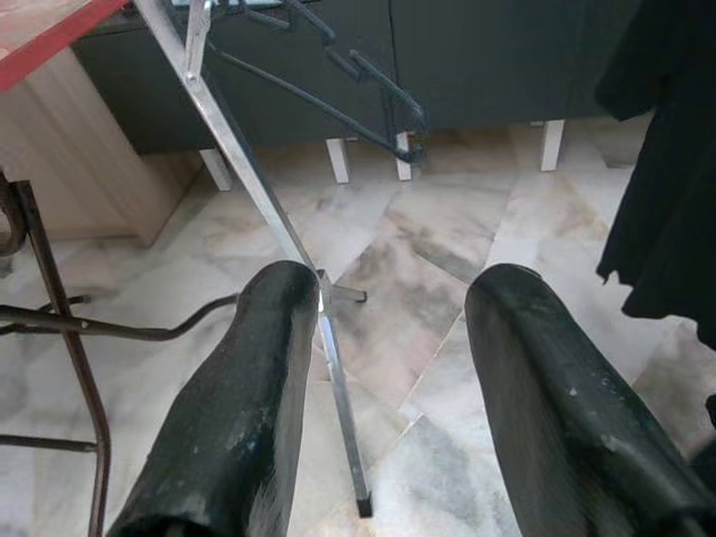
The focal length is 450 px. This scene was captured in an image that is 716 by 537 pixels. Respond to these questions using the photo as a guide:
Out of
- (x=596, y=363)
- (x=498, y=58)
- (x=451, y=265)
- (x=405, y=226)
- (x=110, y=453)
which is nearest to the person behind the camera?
(x=596, y=363)

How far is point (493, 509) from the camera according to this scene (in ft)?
2.37

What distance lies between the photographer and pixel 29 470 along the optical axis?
35.30 inches

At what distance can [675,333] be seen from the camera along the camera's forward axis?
87.5cm

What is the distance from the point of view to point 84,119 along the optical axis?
1.08m

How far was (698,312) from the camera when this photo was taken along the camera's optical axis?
0.66 meters

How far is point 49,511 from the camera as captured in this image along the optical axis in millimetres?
836

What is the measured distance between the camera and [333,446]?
831 mm

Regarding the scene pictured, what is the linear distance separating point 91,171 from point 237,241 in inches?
15.73

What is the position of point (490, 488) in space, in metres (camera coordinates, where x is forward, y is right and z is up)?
(0.743, 0.218, -0.359)

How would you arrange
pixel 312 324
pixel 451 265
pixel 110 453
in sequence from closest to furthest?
pixel 312 324
pixel 110 453
pixel 451 265

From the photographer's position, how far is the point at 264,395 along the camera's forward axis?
6.3 centimetres

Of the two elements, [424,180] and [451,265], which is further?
[424,180]

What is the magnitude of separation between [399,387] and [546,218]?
59.4 centimetres

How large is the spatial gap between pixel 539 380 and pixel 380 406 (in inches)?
32.93

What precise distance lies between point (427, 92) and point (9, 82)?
80.7cm

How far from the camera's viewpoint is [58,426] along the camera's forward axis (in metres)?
0.95

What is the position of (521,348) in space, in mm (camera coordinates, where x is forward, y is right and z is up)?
(74, 27, -12)

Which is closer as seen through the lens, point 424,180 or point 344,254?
point 344,254

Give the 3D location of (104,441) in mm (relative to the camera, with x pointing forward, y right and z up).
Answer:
(754, -434, -286)

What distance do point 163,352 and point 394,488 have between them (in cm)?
60.6

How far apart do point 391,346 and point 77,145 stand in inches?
34.82
